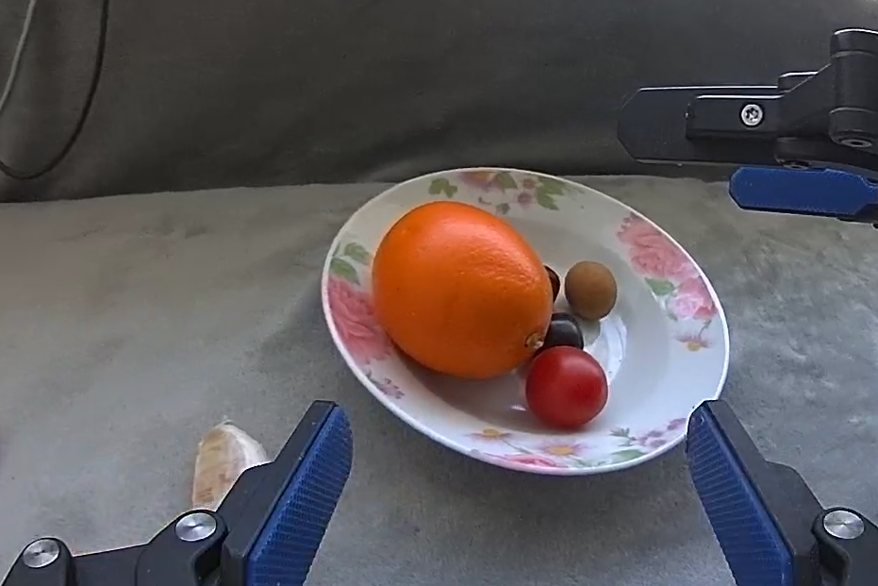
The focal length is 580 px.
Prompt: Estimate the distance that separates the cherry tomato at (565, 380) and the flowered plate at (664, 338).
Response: The actual distance between the cherry tomato at (565, 380) and the flowered plate at (664, 338) is close to 7.0 cm.

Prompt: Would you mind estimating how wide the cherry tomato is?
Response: The span of the cherry tomato from edge to edge is 3.2 cm.

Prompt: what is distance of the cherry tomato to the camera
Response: As far as I can tell, the cherry tomato is 21.6 cm from the camera.

